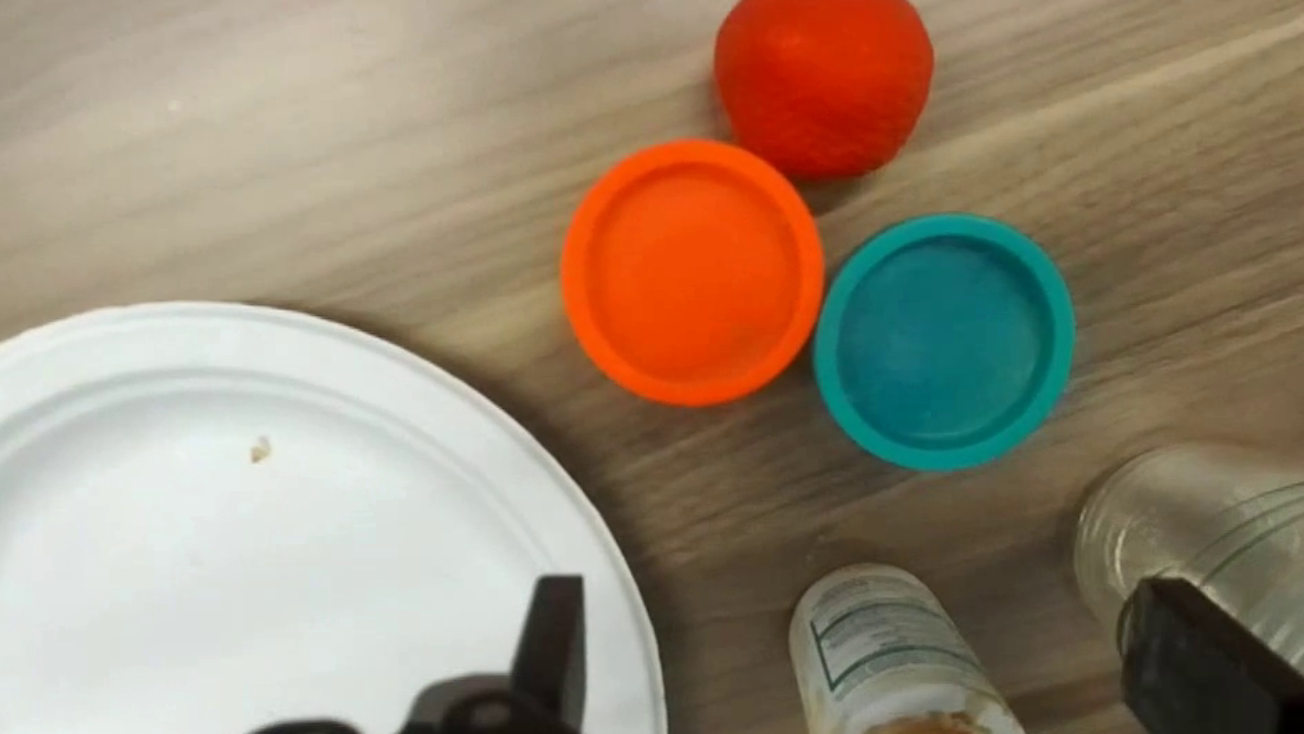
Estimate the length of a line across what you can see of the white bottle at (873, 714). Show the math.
True span ≈ 3.9 cm
Endpoints: (809, 729), (992, 688)
Span in the image = √((992 - 809)² + (729 - 688)²) = 188 px
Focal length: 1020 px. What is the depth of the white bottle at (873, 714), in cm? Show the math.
Distance from the camera = focal length × true span / span in the image = 1020 × 3.9 / 188 = 21.2 cm
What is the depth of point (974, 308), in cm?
20.2
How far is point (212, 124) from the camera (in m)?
0.243
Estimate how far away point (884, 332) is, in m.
0.204
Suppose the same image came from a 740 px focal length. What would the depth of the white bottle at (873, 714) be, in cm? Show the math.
Distance from the camera = focal length × true span / span in the image = 740 × 3.9 / 188 = 15.4 cm
